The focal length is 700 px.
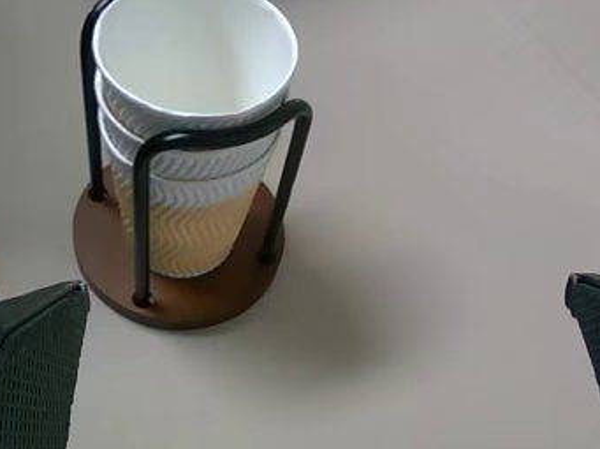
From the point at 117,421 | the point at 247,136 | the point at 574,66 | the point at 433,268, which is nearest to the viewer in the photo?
the point at 247,136

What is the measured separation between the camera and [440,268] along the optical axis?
359 millimetres

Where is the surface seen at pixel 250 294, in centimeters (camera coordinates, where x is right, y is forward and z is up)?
(-2.3, 32.0, -3.3)

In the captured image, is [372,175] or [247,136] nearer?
[247,136]

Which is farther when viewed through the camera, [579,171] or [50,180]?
[579,171]

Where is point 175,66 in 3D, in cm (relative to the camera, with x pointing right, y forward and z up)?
(-5.0, 27.2, 6.3)

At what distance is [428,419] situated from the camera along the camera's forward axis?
0.315 metres

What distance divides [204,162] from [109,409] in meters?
0.120

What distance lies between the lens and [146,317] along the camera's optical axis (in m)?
0.303

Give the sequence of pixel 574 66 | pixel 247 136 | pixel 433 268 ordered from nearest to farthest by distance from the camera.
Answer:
pixel 247 136
pixel 433 268
pixel 574 66

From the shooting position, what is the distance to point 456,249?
14.46 inches

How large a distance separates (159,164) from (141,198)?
17 millimetres

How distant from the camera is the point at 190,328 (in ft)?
1.014

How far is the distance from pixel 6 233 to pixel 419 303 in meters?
0.202

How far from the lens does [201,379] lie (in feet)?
0.988

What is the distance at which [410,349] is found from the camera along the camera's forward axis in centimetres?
33.1

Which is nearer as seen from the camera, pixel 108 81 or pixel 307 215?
pixel 108 81

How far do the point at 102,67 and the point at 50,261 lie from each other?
120mm

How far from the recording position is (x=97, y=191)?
12.82 inches

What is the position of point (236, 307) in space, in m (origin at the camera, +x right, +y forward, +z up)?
(-0.029, 0.315, -0.038)

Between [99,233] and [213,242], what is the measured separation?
0.214 feet

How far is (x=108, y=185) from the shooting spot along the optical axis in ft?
1.097

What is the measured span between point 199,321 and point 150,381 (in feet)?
0.110
